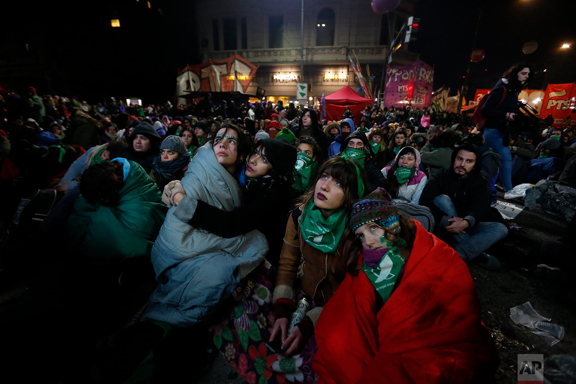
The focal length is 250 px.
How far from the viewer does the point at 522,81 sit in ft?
14.5

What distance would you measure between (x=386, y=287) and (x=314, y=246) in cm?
53

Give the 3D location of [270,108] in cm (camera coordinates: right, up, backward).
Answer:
(-122, 601, -1802)

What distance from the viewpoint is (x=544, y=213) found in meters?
5.44

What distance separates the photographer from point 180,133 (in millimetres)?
5293

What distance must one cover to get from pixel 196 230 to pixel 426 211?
254 cm

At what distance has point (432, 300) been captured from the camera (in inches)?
52.6

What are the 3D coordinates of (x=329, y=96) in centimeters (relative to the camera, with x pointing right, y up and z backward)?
(228, 523, -1378)

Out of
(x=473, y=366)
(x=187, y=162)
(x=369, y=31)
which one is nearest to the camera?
(x=473, y=366)

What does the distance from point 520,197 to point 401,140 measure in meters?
3.55

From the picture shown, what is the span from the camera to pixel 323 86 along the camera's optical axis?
31.0m

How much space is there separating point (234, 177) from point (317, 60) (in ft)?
105

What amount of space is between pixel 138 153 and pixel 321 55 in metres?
30.6

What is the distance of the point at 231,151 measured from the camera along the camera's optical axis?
2.16m

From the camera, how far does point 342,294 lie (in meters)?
1.53

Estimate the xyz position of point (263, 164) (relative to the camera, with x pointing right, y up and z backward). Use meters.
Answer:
(-0.21, 0.24, -2.18)

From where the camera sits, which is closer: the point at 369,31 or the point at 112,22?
the point at 112,22

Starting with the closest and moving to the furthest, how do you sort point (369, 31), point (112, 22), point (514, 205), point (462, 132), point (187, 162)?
point (187, 162) → point (514, 205) → point (462, 132) → point (112, 22) → point (369, 31)

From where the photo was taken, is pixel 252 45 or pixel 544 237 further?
pixel 252 45

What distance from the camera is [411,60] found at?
102 feet

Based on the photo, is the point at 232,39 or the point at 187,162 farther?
the point at 232,39

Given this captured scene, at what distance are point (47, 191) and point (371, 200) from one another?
12.9 ft

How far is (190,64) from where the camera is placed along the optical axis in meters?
30.5
